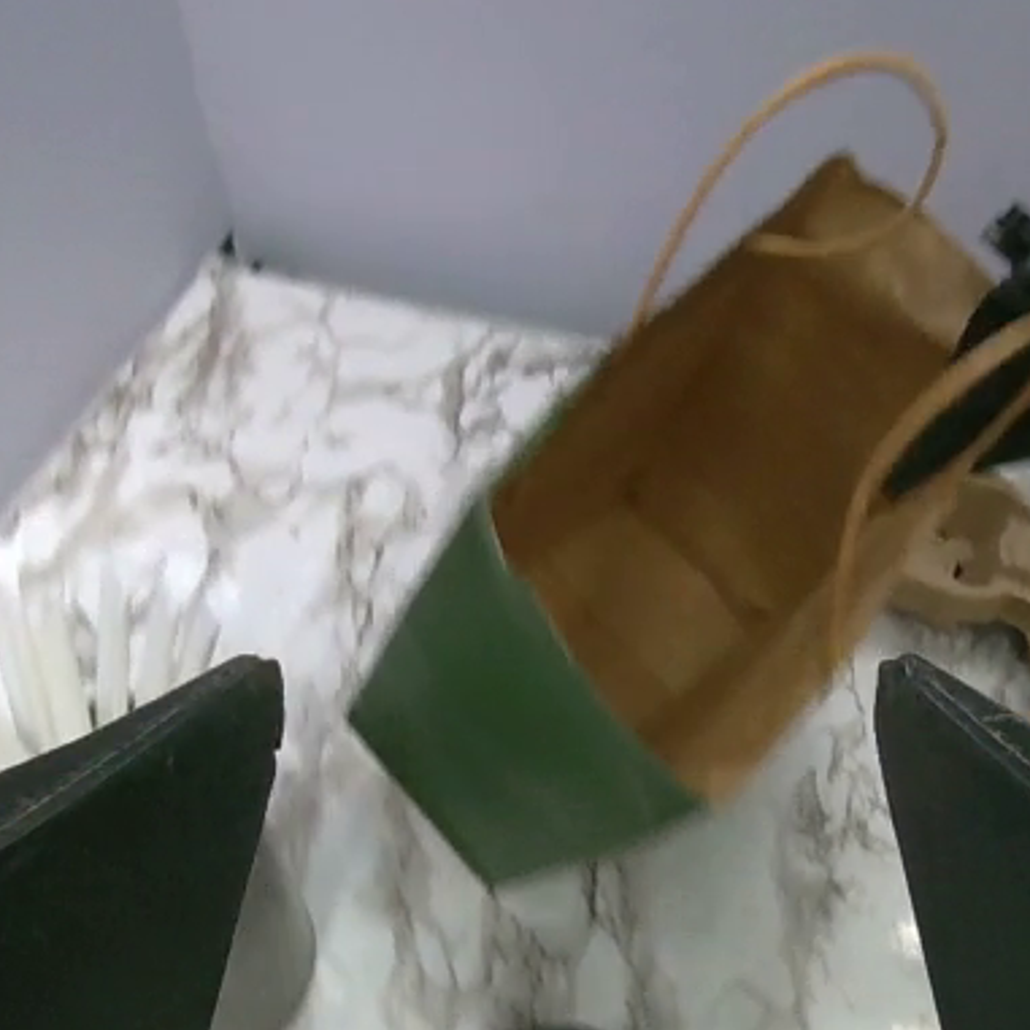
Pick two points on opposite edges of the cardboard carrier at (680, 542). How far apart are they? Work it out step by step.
Physical size ≈ 31.1 cm
Edge pixels: (454, 847), (926, 214)
Apparent size = √((926 − 454)² + (847 − 214)²) = 790 px
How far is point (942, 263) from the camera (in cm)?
39.0
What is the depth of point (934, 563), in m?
0.641
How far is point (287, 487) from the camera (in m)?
0.670
